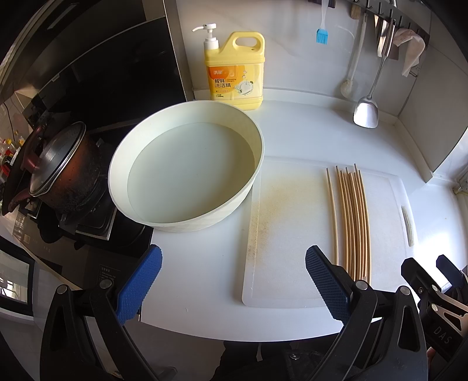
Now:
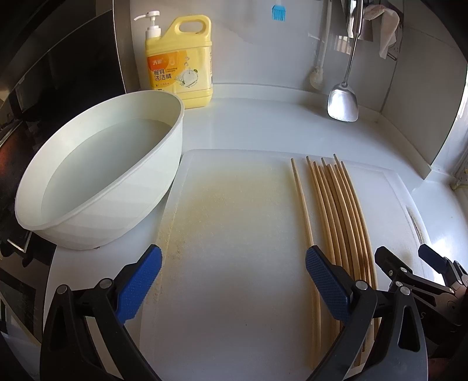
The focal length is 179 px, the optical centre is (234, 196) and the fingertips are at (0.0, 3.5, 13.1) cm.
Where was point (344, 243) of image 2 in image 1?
[354, 242]
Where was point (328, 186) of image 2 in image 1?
[348, 192]
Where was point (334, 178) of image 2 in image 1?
[353, 185]
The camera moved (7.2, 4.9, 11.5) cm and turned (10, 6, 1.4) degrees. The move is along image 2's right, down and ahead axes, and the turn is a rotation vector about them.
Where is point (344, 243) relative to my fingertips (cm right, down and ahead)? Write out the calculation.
Same point in image 1: (354, 242)
Lens distortion: too large to triangulate
Depth by eye ≈ 15.0 cm
Right of the camera ≈ 11.0 cm
Down from the camera ≈ 4.6 cm
From the fingertips = (right, down, depth) - fingertips = (11.0, 4.6, 15.0) - (0.0, 3.5, 13.1) = (11.0, 1.1, 1.9) cm
If I closed now, would that point be between the fingertips? no
